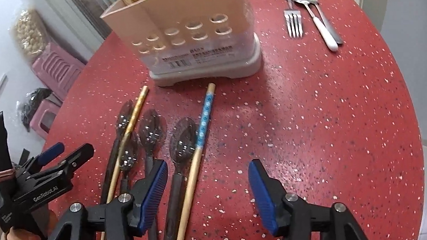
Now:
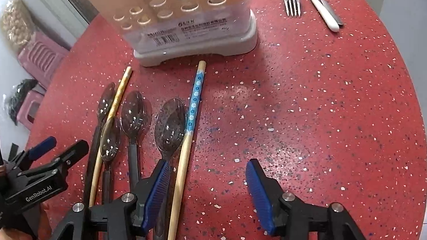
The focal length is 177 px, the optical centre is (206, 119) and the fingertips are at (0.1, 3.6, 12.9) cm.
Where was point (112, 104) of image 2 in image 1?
[130, 120]
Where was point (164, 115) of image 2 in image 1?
[177, 131]
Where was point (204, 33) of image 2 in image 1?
[213, 58]
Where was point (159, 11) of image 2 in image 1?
[173, 39]
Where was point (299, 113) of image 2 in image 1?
[296, 130]
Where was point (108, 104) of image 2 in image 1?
[127, 120]
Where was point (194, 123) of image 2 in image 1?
[203, 139]
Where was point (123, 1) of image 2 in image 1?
[140, 28]
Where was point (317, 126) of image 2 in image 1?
[312, 141]
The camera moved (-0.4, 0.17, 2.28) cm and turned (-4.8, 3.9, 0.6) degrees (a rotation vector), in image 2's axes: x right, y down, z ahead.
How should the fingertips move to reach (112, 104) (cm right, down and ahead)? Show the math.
Match in image 1: (130, 120)
Lens distortion: too large to triangulate
Depth by eye ~ 19.9 cm
Right of the camera ~ -11.9 cm
Down from the camera ~ -1.9 cm
From the fingertips = (right, down, depth) - fingertips = (-11.9, -1.9, 19.9) - (0.1, 3.6, 12.9) = (-12.0, -5.5, 7.0) cm
Between the fingers? no
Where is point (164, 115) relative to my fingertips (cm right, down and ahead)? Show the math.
Match in image 1: (177, 131)
Lens distortion: small
With the camera's turn undone = (177, 131) rotated by (4.8, -3.9, -0.6) degrees = (165, 117)
Parallax in y = 117 - 115 = 2 px, too small to triangulate
Depth by eye ~ 15.8 cm
Right of the camera ~ -3.9 cm
Down from the camera ~ -0.4 cm
From the fingertips = (right, down, depth) - fingertips = (-3.9, -0.4, 15.8) - (0.1, 3.6, 12.9) = (-4.0, -4.0, 2.9) cm
Between the fingers? no
